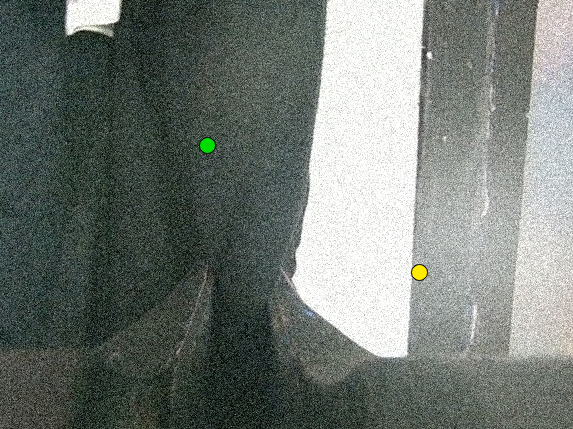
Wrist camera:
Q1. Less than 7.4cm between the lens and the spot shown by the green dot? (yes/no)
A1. No

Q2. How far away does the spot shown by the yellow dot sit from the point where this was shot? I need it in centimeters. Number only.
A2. 28.8

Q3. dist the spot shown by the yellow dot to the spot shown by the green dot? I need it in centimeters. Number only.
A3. 19.5

